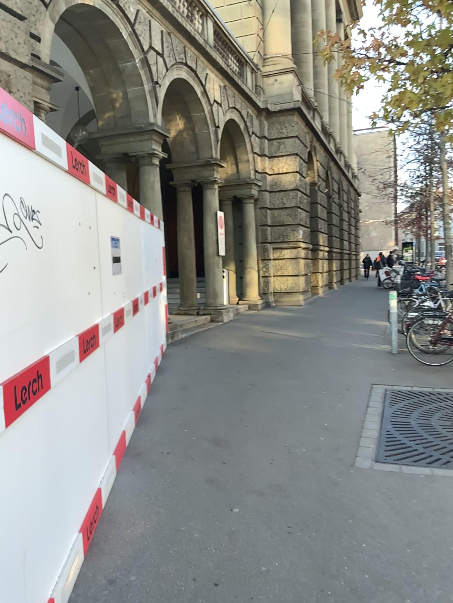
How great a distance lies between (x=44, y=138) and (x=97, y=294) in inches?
47.6

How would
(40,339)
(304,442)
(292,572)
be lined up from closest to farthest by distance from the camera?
(40,339) < (292,572) < (304,442)

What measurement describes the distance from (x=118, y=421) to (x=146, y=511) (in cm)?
108

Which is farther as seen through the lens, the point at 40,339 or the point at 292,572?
the point at 292,572

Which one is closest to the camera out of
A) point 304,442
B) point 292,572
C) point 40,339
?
point 40,339

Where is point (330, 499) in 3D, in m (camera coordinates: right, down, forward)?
(0.65, 1.28, 3.13)

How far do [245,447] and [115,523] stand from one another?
134 centimetres

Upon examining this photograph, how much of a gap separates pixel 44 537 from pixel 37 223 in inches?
49.8

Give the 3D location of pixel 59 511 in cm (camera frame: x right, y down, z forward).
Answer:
(-74, 96, 223)

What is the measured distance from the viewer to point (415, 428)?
4336mm

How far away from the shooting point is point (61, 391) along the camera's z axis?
2.27 meters

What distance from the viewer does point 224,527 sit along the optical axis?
9.28ft

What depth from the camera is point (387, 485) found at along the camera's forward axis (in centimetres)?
331

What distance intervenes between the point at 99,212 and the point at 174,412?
228 centimetres

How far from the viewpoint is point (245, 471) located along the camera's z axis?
140 inches

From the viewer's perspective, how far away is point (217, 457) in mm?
3803

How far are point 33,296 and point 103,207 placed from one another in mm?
1657

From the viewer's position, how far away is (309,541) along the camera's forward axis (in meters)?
2.68

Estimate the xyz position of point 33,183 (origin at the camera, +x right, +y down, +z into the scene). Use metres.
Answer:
(-0.76, -0.44, 1.98)

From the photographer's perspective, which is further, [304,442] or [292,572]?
[304,442]

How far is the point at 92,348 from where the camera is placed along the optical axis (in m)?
2.96

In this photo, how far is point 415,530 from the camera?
2.76 m
